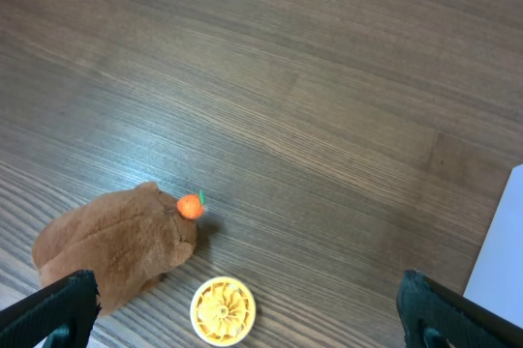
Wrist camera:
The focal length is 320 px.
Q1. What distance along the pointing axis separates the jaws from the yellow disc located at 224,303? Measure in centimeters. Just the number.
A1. 10.6

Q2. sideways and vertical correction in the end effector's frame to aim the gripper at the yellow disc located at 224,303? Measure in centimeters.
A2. left 1.9, then down 12.6

